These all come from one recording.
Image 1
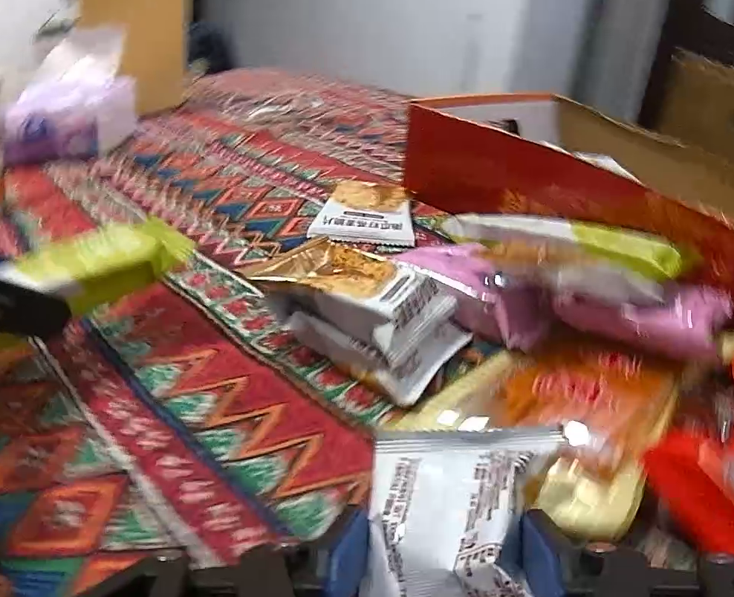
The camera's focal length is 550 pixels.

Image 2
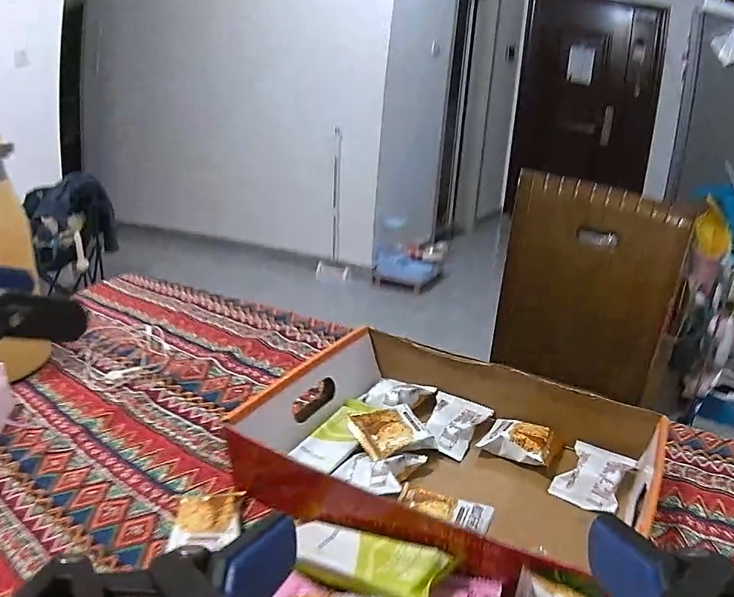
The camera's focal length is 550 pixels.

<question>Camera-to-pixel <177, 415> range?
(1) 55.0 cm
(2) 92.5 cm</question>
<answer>(1) 55.0 cm</answer>
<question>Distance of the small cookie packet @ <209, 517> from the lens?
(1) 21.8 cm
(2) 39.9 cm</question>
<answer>(2) 39.9 cm</answer>
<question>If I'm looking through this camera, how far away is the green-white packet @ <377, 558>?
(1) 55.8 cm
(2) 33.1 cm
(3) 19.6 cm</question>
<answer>(2) 33.1 cm</answer>
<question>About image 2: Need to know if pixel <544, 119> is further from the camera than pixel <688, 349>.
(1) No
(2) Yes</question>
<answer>(2) Yes</answer>
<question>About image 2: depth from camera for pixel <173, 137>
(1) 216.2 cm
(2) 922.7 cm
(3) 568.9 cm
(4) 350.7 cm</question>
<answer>(4) 350.7 cm</answer>
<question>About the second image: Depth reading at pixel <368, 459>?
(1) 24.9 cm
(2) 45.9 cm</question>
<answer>(2) 45.9 cm</answer>
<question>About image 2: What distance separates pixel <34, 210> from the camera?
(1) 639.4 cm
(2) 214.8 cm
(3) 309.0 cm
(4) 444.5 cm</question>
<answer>(2) 214.8 cm</answer>
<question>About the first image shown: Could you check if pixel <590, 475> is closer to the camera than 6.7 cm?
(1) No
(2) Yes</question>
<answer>(1) No</answer>
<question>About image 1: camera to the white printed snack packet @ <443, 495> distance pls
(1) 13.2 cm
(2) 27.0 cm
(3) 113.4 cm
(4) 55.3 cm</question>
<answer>(1) 13.2 cm</answer>
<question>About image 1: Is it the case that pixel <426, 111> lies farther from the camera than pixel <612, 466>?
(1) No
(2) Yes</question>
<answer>(2) Yes</answer>
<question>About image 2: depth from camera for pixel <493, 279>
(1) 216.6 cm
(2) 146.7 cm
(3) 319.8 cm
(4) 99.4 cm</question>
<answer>(3) 319.8 cm</answer>
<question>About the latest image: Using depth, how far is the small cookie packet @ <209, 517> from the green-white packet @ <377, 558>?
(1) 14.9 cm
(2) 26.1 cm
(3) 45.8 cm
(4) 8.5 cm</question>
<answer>(1) 14.9 cm</answer>
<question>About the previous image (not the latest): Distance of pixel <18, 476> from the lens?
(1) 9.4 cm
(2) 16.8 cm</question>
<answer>(2) 16.8 cm</answer>
